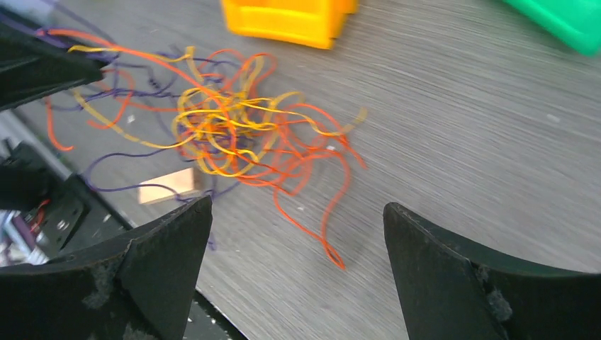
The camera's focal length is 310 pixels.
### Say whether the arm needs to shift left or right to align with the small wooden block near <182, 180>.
left

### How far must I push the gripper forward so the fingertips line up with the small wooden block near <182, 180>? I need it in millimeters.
The small wooden block near <182, 180>: 115 mm.

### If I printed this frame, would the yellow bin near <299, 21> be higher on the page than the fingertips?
Yes.

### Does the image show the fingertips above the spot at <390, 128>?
No.

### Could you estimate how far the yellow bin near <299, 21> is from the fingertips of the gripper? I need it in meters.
About 0.198 m straight-line.

